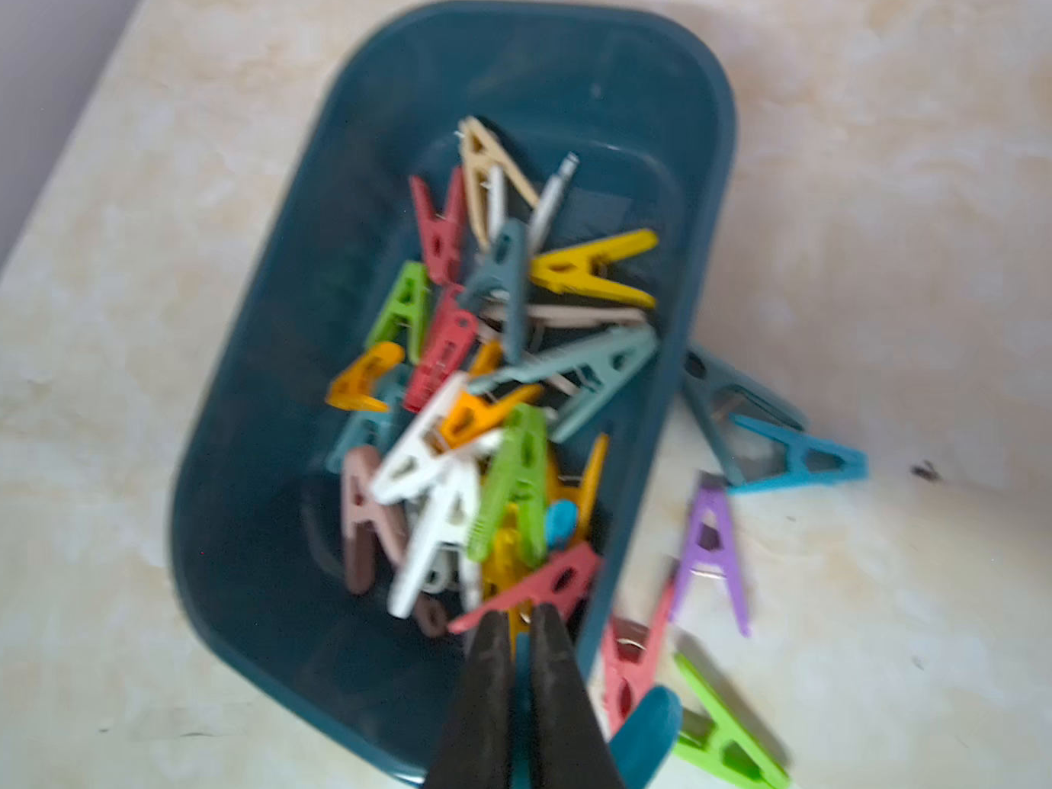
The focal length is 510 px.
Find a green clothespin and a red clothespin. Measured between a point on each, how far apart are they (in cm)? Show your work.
Green clothespin: pixel (710, 752), depth ≈ 17.8 cm
Red clothespin: pixel (441, 232), depth ≈ 24.5 cm
Gap in the image plane ≈ 21.2 cm
Depth gap = 24.5 − 17.8 = 6.7 cm
Straight-line distance = √(gap in the image plane² + depth gap²) = √(21.2² + 6.7²) = 22.2 cm
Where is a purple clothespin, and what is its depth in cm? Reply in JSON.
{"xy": [710, 549], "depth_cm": 19.5}
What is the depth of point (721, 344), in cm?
21.4
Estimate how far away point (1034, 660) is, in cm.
16.7
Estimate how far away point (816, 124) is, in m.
0.224
